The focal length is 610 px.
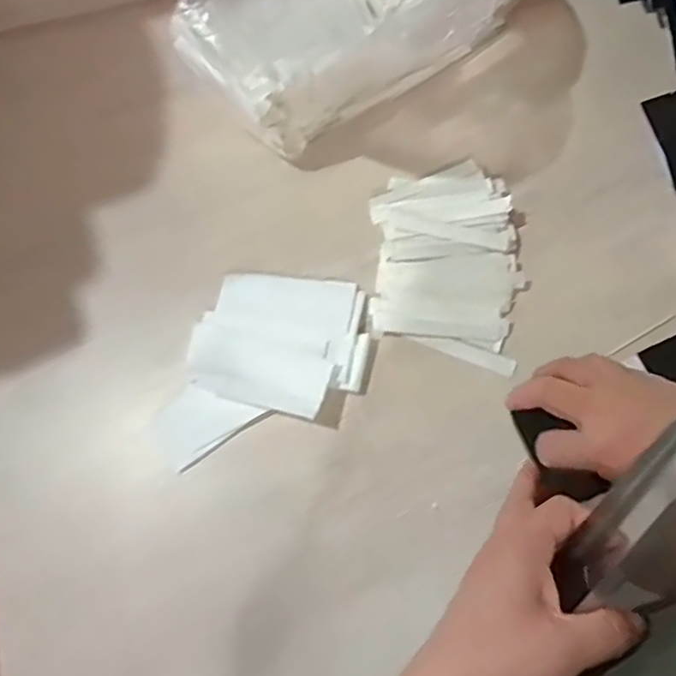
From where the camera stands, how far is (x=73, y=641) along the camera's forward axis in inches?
16.98

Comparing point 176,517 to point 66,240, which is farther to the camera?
point 66,240

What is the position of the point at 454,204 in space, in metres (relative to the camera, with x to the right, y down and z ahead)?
(0.091, -0.103, 0.456)

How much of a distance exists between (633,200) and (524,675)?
1.201 ft

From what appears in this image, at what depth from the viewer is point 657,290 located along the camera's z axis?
44.1 cm

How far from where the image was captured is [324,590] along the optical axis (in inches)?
16.30

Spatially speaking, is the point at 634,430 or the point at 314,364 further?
the point at 314,364

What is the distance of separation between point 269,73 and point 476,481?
325mm

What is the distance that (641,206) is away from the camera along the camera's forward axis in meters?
0.468

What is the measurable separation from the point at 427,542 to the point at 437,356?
128 millimetres

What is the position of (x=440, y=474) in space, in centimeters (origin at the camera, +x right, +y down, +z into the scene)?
(7.4, 9.3, 42.5)

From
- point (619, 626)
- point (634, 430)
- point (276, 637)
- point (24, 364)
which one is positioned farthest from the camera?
point (24, 364)

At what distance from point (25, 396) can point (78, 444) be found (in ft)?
0.174

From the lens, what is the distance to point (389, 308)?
45.7 centimetres

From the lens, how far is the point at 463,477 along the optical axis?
1.385 ft

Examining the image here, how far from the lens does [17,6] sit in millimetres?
566

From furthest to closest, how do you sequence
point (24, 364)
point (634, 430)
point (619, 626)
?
1. point (24, 364)
2. point (634, 430)
3. point (619, 626)

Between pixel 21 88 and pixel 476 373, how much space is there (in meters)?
0.447

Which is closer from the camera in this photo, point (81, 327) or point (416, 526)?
point (416, 526)

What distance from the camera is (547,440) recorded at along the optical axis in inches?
14.89

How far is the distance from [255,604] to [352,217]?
285 mm

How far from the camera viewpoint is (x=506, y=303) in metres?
0.447

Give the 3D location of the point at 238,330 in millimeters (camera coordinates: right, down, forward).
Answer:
(-65, -7, 457)
